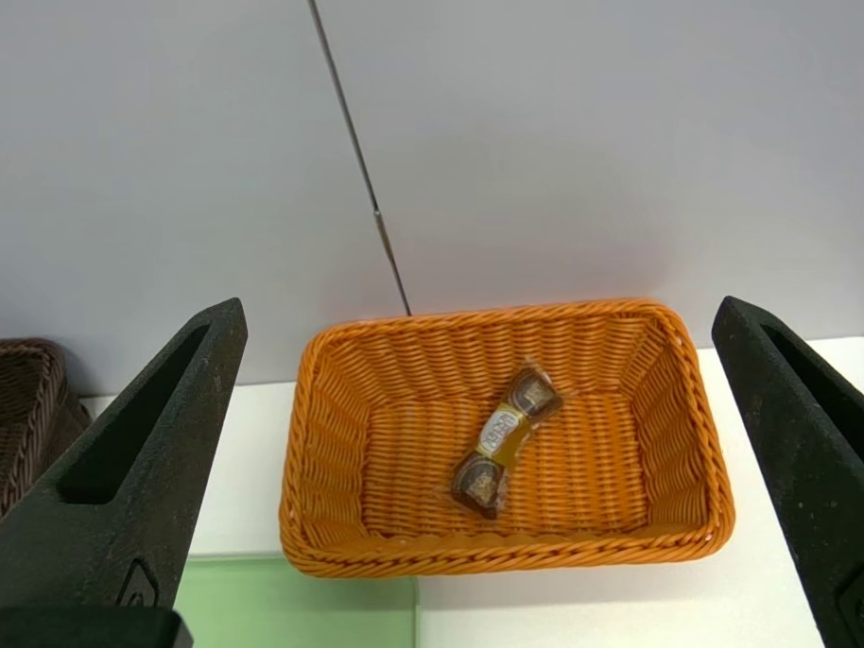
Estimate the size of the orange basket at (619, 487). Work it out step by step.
Actual size ≈ 29.6 cm
Opposite edges: (288, 451), (713, 426)
Apparent size = √((713 - 288)² + (451 - 426)²) = 426 px
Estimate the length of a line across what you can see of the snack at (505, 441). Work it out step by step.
Actual size ≈ 12.0 cm
Opposite edges: (468, 508), (545, 373)
Apparent size = √((545 - 468)² + (508 - 373)²) = 155 px
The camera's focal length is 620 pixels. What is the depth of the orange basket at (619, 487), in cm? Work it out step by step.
Distance from the camera = focal length × actual size / apparent size = 620 × 29.6 / 426 = 43.1 cm
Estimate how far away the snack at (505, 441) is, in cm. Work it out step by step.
Distance from the camera = focal length × actual size / apparent size = 620 × 12.0 / 155 = 48.0 cm
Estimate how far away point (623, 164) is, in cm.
37.6
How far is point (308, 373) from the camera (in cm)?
47.8
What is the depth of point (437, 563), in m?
0.386
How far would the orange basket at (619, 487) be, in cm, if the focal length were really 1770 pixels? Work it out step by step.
Distance from the camera = focal length × actual size / apparent size = 1770 × 29.6 / 426 = 123.0 cm
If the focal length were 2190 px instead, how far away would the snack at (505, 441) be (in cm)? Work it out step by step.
Distance from the camera = focal length × actual size / apparent size = 2190 × 12.0 / 155 = 169.5 cm
